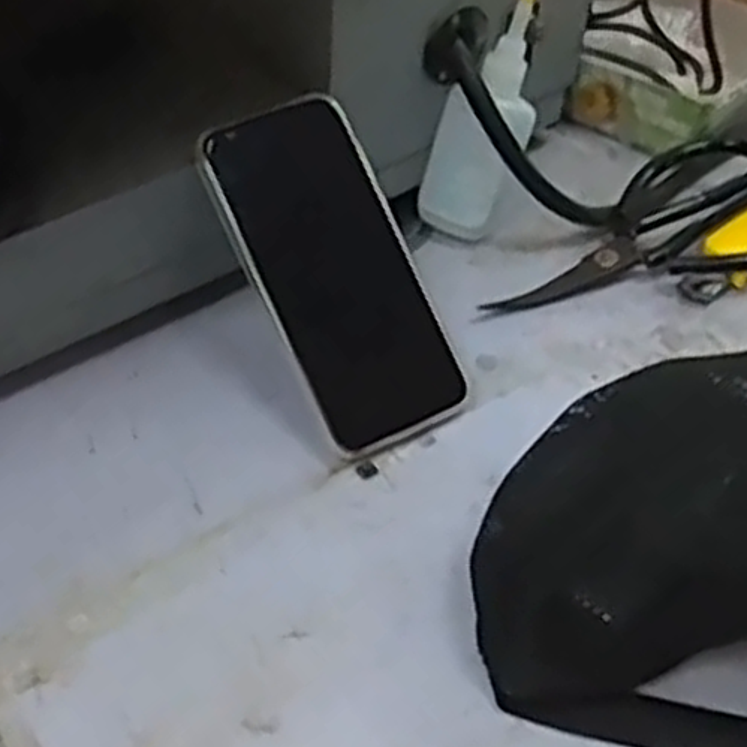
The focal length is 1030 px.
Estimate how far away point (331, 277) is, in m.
0.476
